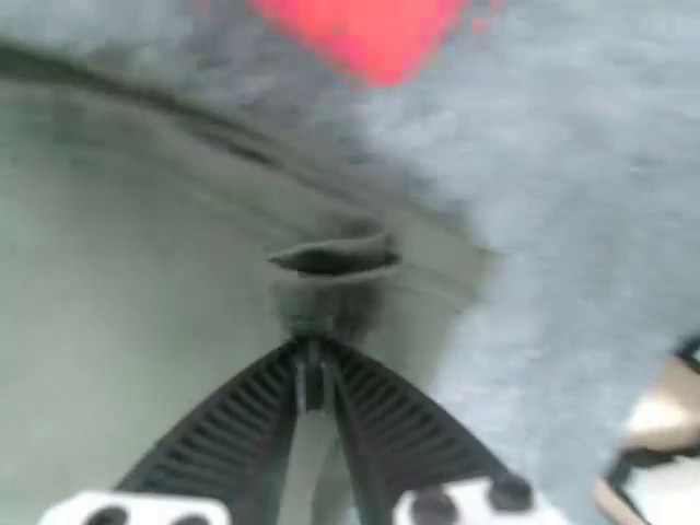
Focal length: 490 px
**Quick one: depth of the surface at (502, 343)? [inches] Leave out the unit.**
6.6

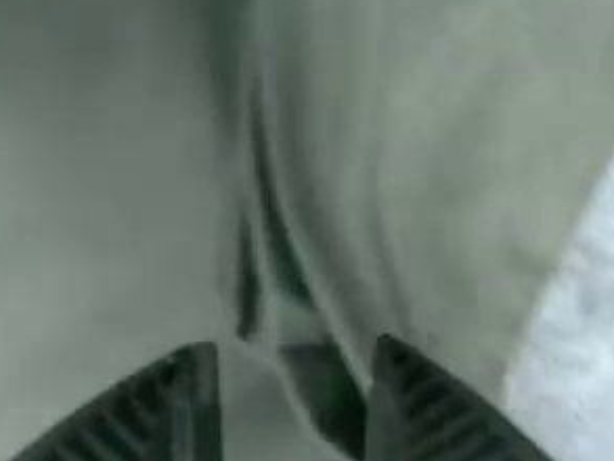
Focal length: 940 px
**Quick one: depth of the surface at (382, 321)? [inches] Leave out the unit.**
6.7

